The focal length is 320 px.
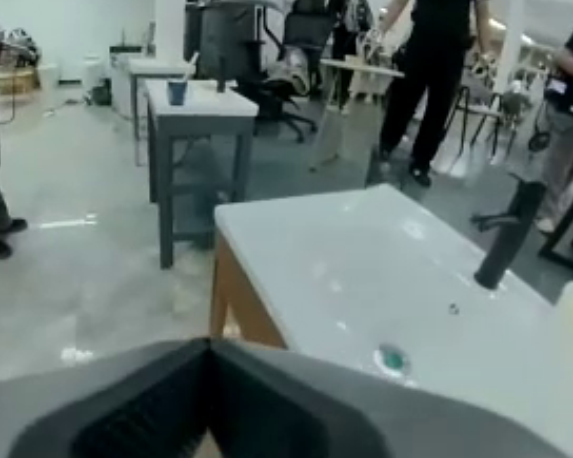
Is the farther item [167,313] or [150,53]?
[150,53]

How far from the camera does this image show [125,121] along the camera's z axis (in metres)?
3.104

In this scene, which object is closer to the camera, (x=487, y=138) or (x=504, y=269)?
(x=504, y=269)

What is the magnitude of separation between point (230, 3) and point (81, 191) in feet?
6.379

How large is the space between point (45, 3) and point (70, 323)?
528.5 centimetres

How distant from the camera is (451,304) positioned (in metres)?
0.455

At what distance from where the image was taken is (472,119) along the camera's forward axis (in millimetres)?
3507

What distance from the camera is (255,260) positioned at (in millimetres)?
445

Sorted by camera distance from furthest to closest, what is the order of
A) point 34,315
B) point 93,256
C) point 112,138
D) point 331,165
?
point 112,138
point 331,165
point 93,256
point 34,315

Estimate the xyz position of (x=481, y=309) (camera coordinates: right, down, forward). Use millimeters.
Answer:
(285, 120, 448)

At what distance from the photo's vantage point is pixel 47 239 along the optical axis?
139.3cm

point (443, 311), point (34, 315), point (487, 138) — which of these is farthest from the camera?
point (487, 138)

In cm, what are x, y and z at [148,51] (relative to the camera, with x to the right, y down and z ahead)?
(-138.6, -183.7, 274.8)

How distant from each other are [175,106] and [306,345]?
1.024 metres

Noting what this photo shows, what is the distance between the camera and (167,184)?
120.2 cm

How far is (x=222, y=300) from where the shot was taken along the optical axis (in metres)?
0.599

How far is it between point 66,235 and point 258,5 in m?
2.319

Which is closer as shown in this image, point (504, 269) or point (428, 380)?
point (428, 380)

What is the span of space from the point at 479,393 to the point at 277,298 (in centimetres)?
26.1

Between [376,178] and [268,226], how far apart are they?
4.464ft

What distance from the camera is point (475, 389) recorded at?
0.338 meters

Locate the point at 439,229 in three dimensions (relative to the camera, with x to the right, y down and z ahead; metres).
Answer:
(0.290, 0.005, 0.600)

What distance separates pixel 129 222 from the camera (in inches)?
66.10
